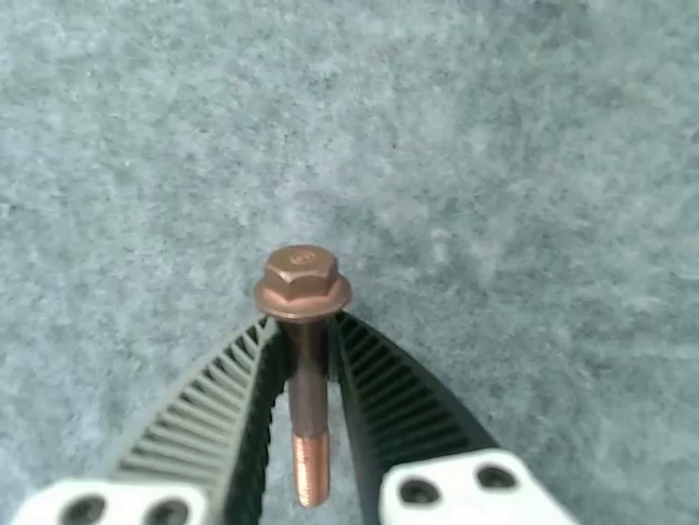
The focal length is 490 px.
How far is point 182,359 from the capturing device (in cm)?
14.9

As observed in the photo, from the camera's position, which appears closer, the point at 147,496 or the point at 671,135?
the point at 147,496

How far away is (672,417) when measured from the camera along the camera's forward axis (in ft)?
0.489

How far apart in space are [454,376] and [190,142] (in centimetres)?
10.6

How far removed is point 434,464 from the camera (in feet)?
0.250

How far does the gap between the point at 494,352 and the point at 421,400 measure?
6.3 cm

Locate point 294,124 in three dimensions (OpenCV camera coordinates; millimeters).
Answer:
(-17, -44, 152)

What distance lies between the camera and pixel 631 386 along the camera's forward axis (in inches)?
5.88

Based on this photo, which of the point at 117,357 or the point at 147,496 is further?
the point at 117,357

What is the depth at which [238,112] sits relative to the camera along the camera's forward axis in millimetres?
150

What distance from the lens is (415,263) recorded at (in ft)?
0.491

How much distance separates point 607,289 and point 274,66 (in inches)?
4.82

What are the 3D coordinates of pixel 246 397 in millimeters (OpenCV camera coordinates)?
(-20, 25, 96)

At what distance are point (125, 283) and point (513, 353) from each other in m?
0.118

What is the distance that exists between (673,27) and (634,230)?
66mm

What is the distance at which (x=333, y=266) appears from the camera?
0.111 metres

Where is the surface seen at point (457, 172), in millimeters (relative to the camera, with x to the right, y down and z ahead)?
(33, -29, 152)

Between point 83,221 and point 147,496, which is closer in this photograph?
point 147,496

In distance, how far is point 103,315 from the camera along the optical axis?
0.480 feet

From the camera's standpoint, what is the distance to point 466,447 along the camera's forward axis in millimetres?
82

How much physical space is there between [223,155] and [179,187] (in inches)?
0.63
